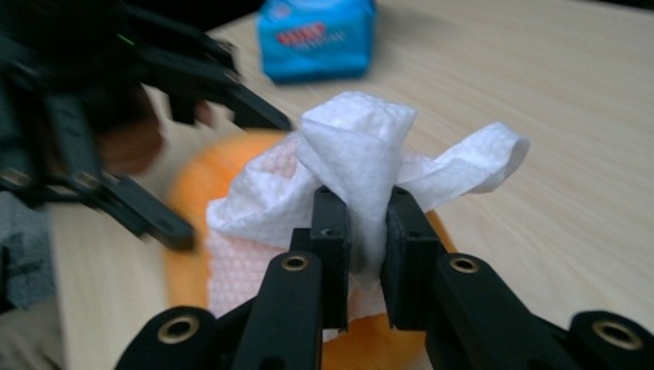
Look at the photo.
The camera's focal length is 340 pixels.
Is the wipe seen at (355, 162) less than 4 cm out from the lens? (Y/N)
N
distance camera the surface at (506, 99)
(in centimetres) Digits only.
29.7
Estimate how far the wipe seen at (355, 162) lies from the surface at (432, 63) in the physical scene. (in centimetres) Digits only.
31.4
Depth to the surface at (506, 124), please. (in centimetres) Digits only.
27.6
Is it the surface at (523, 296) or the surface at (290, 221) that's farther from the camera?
surface at (523, 296)
